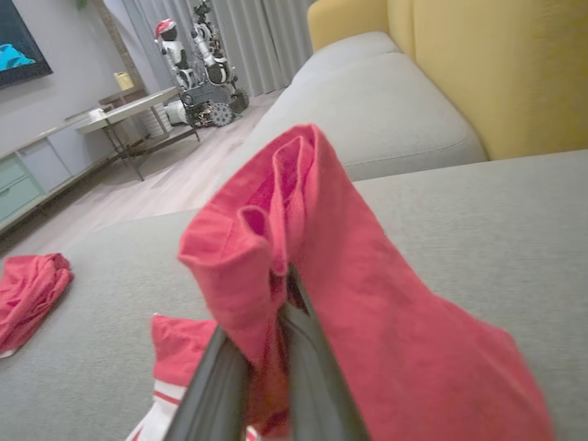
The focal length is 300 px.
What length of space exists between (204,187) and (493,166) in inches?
58.49

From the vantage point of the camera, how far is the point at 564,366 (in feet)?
0.585

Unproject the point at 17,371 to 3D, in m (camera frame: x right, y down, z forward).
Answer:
(-0.309, 0.168, 0.292)

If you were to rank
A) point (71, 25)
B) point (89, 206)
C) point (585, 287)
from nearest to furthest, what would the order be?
1. point (585, 287)
2. point (89, 206)
3. point (71, 25)

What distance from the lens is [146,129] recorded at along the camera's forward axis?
3257 millimetres

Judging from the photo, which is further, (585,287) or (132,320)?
(132,320)

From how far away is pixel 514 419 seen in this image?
0.481ft

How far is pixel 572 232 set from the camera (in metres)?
0.261

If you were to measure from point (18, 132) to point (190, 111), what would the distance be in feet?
4.696

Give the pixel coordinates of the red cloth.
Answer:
(339, 293)

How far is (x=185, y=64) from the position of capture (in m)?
3.356

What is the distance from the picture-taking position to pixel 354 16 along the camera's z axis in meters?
2.403

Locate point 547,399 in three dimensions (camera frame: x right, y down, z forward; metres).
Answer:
(0.141, 0.099, 0.167)

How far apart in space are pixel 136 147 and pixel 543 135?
3.020 metres

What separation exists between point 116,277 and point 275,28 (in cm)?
357.8

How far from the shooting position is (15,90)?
215.2 centimetres

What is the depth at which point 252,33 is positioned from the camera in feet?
11.017

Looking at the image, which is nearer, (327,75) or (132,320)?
(132,320)
